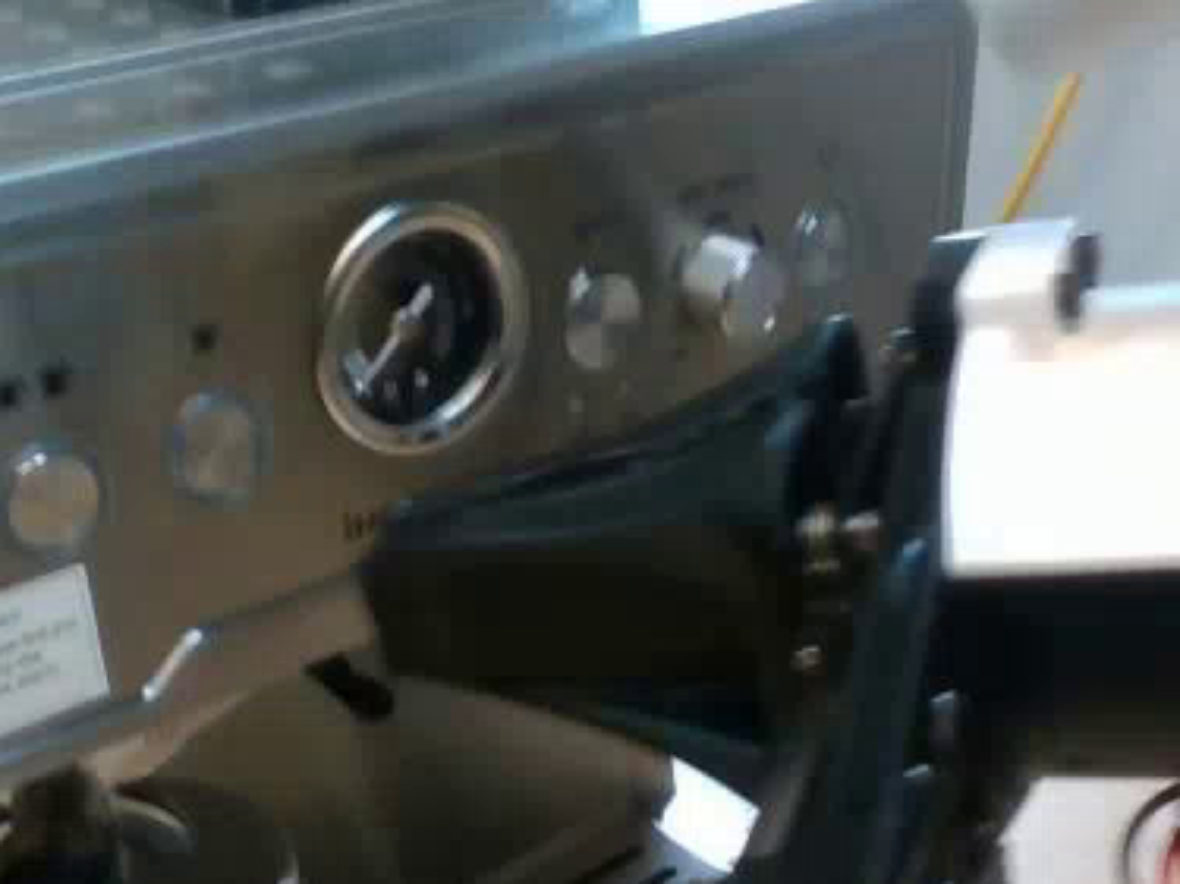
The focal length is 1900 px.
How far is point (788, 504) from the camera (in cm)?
23.4
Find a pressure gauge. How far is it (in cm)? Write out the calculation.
Location: (423, 313)
Edges: (423, 206), (423, 451)
Apparent size = 451 - 206 = 245 px
True size ≈ 4.4 cm
Depth = focal length × true size / apparent size = 1900 × 4.4 / 245 = 34.1 cm
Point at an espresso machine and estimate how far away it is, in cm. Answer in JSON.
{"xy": [17, 423], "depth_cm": 29.1}
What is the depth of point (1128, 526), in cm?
20.8
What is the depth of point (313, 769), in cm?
50.0
